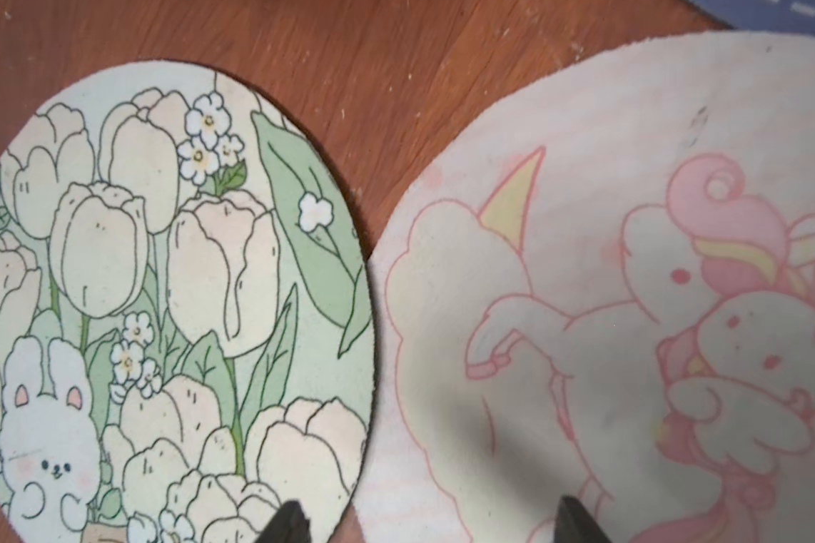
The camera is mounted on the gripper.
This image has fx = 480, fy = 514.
Q1. Would a gripper entering from the left border of the photo reach the pink unicorn coaster at column 736, row 354 sooner than one entering from the right border? Answer in JSON.
A1. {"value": "no"}

Q2. Which side should I shove the pink unicorn coaster at column 736, row 354 from, left or right, so it slides out of the frame across the more distant side edge? Answer in JSON.
A2. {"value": "right"}

